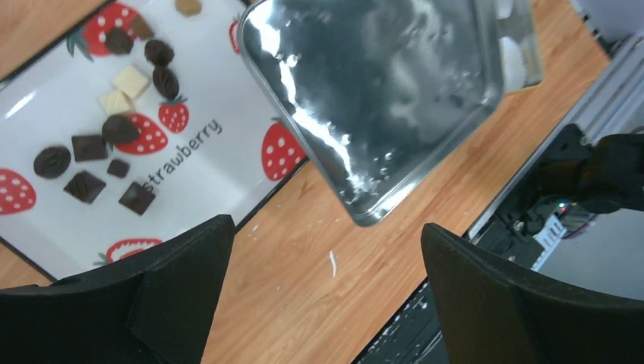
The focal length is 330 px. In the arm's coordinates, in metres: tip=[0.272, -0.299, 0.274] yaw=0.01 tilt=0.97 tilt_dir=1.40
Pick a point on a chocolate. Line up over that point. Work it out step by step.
Chocolate: at (52, 161)
Spot straight below the gripper: (277, 214)
Error right in the image ≈ -0.226 m
Error up in the image ≈ 0.051 m
Image right, in the arm's axes = (cos(yaw), sin(yaw)) = (cos(0.01), sin(0.01)) = (1.000, 0.010)
Image up, in the arm's axes = (-sin(yaw), cos(yaw)) = (-0.010, 1.000)
Move = error right * image right + error up * image up = -0.226 * (1.000, 0.010) + 0.051 * (-0.010, 1.000) = (-0.227, 0.049) m
New position = tip + move = (0.272, -0.299) + (-0.227, 0.049) = (0.045, -0.250) m
Distance to move = sqrt((-0.227)^2 + 0.049^2) = 0.232 m
Lined up to begin with (within 0.02 m)? 0.232 >= 0.02, so no
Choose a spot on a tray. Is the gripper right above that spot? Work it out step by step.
Tray: at (383, 90)
Spot straight below the gripper: (277, 214)
Error right in the image ≈ 0.054 m
Error up in the image ≈ 0.090 m
Image right, in the arm's axes = (cos(yaw), sin(yaw)) = (cos(0.01), sin(0.01)) = (1.000, 0.010)
Image up, in the arm's axes = (-sin(yaw), cos(yaw)) = (-0.010, 1.000)
Move = error right * image right + error up * image up = 0.054 * (1.000, 0.010) + 0.090 * (-0.010, 1.000) = (0.053, 0.091) m
New position = tip + move = (0.272, -0.299) + (0.053, 0.091) = (0.325, -0.208) m
Distance to move = sqrt(0.053^2 + 0.091^2) = 0.105 m
Lined up (within 0.02 m)? 0.105 >= 0.02, so no
